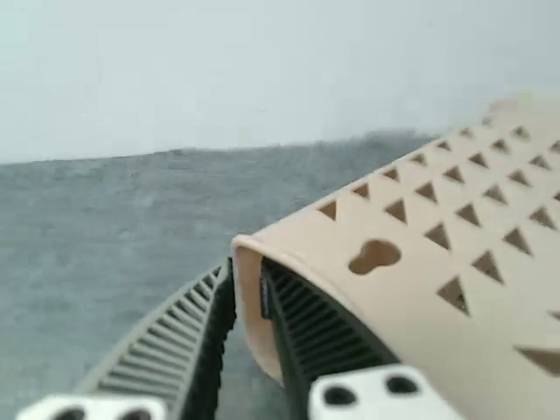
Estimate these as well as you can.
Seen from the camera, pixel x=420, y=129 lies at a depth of 30 centimetres.
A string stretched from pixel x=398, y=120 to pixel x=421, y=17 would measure 7 centimetres.
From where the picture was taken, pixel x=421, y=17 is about 25 centimetres away.
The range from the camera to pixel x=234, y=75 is 28 centimetres.
